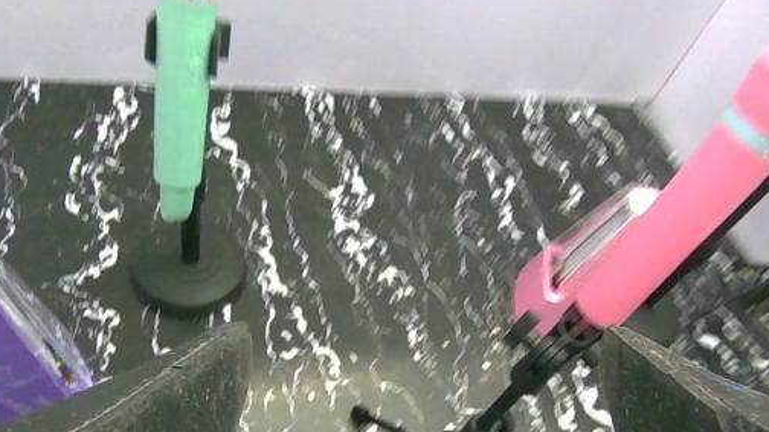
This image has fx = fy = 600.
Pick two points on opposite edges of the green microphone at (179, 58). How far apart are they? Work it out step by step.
Actual span ~ 4.0 cm
Edge pixels: (148, 58), (215, 59)
Span in the image = sqrt((215 - 148)**2 + (59 - 58)**2) = 67 px
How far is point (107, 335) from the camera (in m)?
0.53
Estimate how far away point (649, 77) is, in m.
1.04
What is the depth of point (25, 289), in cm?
38.1
